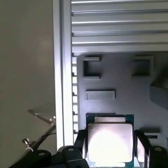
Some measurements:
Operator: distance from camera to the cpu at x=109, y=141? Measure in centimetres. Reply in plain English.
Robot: Along the camera's viewing axis, the cpu at x=109, y=141 is 14 centimetres out.
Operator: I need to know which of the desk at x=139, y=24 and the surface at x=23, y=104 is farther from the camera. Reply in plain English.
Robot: Of the desk at x=139, y=24 and the surface at x=23, y=104, the more distant from the viewpoint is the surface at x=23, y=104.
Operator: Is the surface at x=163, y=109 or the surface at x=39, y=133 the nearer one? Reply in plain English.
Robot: Between the surface at x=163, y=109 and the surface at x=39, y=133, the lens is nearest to the surface at x=163, y=109.
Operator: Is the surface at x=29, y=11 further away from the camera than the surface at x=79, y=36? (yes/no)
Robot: Yes
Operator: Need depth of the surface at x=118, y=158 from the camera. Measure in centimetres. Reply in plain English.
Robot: The camera is separated from the surface at x=118, y=158 by 13 centimetres.
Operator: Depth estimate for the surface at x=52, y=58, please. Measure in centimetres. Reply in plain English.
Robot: The estimated depth of the surface at x=52, y=58 from the camera is 120 centimetres.
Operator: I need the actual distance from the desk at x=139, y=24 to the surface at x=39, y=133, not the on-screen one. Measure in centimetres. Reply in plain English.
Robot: distance from the desk at x=139, y=24 to the surface at x=39, y=133 is roughly 112 centimetres
